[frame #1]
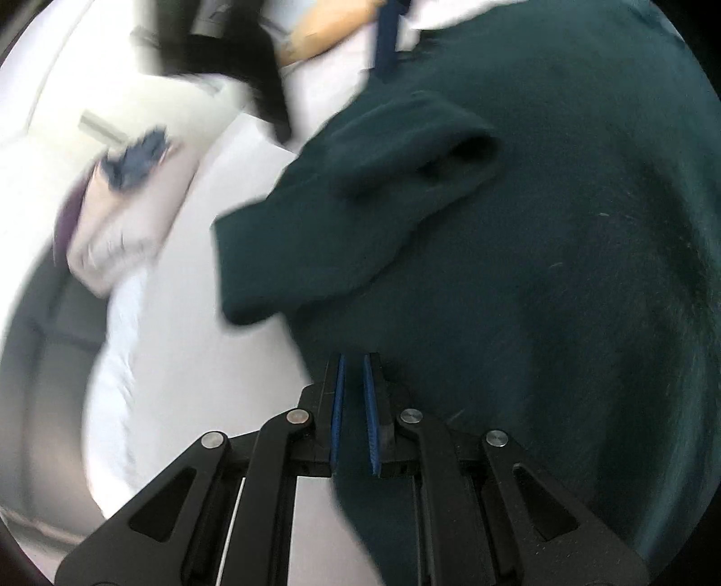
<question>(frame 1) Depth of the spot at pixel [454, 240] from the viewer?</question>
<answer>15.0 cm</answer>
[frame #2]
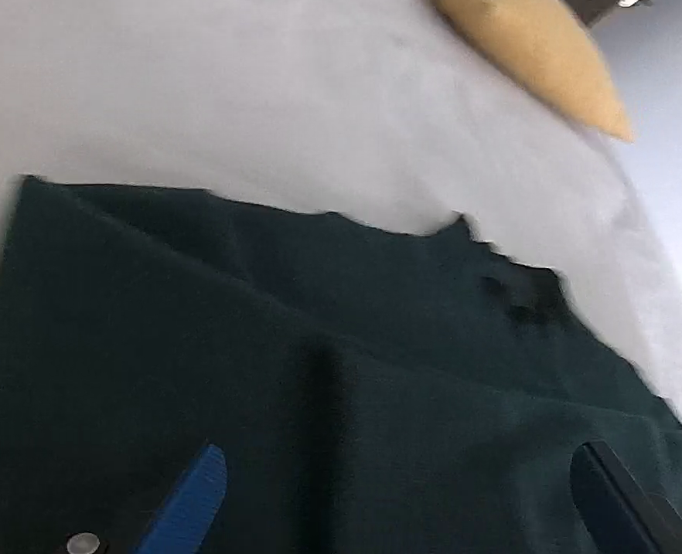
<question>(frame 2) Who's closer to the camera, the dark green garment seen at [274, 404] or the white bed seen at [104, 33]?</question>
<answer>the dark green garment</answer>
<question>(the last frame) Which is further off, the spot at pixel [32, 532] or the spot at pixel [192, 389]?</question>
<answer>the spot at pixel [192, 389]</answer>
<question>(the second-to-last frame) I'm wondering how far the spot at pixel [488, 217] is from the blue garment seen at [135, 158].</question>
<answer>128.3 cm</answer>
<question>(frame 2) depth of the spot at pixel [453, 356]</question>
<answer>22.6 cm</answer>
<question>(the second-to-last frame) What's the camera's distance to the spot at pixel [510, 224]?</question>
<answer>13.4 cm</answer>
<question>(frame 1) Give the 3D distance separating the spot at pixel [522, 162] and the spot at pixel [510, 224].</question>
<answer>5.1 cm</answer>
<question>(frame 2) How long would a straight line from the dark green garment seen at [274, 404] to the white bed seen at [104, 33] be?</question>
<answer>22.3 cm</answer>
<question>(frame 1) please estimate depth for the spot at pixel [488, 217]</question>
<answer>14.2 cm</answer>
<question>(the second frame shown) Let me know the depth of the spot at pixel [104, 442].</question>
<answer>11.7 cm</answer>
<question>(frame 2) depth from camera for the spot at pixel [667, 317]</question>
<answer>51.1 cm</answer>
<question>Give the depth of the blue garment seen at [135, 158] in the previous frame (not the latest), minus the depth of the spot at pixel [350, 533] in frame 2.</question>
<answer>65.6 cm</answer>
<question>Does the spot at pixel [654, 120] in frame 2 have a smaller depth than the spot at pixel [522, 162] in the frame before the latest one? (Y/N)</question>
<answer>N</answer>
